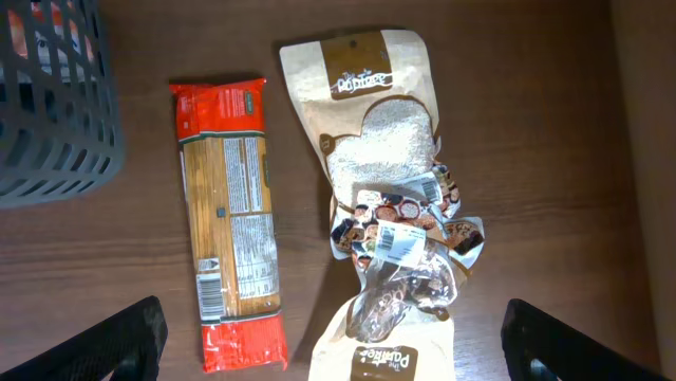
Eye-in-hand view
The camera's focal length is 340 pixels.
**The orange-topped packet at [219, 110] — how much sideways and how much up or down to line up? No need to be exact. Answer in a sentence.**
For the TCP to aim directly at the orange-topped packet, the required in-plane correction is 5 inches to the left and 0 inches up.

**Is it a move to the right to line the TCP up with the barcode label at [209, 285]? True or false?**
False

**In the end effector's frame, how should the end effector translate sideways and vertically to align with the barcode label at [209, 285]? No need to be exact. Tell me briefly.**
It's 5 inches to the left and 6 inches down.

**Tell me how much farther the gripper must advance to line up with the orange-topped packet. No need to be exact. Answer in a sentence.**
The forward distance from the fingertips along the gripper's axis to the orange-topped packet is 11 inches.

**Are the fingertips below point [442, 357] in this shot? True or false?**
False.

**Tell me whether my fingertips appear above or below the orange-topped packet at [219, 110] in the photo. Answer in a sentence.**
In the photo, the fingertips are below the orange-topped packet at [219, 110].

